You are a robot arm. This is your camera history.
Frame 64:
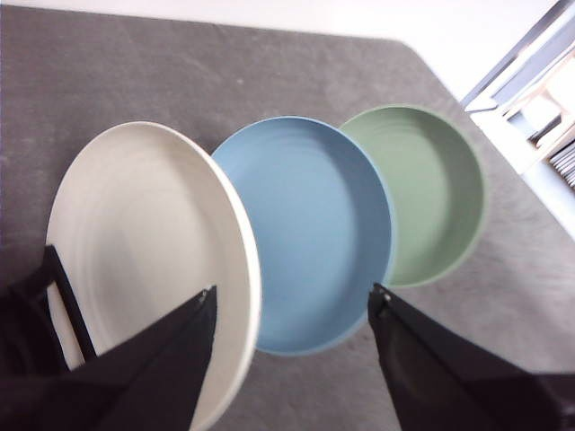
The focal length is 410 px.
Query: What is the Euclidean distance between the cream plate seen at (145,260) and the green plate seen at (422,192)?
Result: Somewhere around 11.8 inches.
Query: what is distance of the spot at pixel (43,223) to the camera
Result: Roughly 14.7 inches from the viewpoint.
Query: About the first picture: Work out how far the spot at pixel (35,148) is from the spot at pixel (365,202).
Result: Best guess: 13.0 inches.
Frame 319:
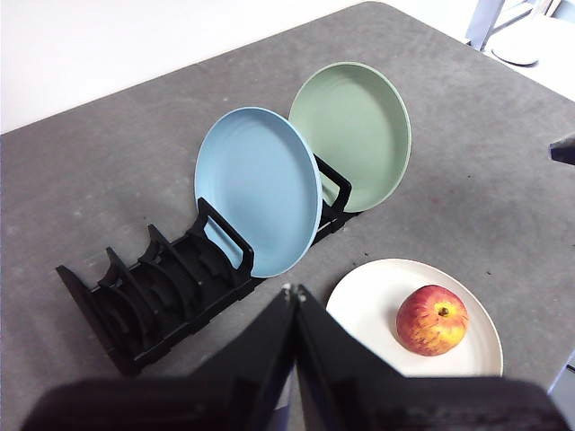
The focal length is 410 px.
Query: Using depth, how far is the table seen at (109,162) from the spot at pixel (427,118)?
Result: I get 22.2 inches.
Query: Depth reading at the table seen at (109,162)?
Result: The depth is 25.4 inches.
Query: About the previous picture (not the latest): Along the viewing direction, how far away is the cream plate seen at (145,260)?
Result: Close to 11.7 inches.
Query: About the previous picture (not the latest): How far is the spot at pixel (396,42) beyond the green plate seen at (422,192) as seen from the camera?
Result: The gap is 21.7 inches.
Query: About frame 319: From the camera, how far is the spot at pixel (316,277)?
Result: 21.2 inches.
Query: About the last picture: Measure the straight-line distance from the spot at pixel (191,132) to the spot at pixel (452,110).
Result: About 19.4 inches.
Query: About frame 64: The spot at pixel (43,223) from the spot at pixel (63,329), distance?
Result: Estimated: 4.5 inches.
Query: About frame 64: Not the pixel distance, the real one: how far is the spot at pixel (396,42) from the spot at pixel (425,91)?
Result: About 7.0 inches apart.
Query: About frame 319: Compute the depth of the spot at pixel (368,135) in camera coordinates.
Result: That's 21.7 inches.
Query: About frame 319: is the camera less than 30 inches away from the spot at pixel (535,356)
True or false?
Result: true
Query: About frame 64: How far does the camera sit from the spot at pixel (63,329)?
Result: That's 12.2 inches.
